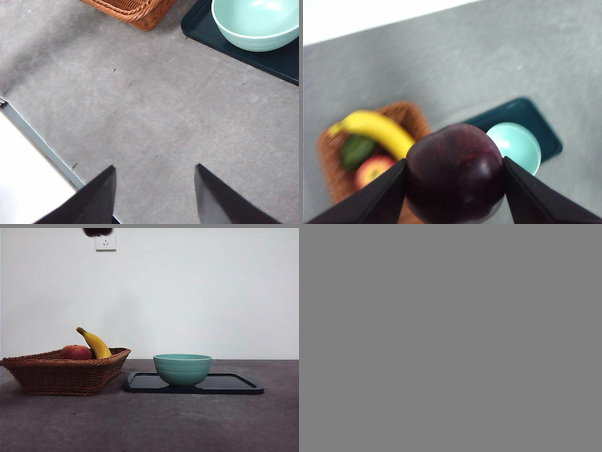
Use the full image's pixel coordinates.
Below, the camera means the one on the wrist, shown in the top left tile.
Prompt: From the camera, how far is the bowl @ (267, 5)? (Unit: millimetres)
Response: The depth is 371 mm.

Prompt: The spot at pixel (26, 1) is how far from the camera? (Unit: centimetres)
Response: That's 61.8 cm.

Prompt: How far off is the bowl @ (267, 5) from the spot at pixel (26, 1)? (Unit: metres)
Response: About 0.513 m apart.

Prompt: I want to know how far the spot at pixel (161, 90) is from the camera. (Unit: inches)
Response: 15.1 in from the camera.

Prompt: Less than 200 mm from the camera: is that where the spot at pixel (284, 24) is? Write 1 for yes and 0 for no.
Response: 0

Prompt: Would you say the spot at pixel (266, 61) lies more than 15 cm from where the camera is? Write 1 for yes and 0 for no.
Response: 1

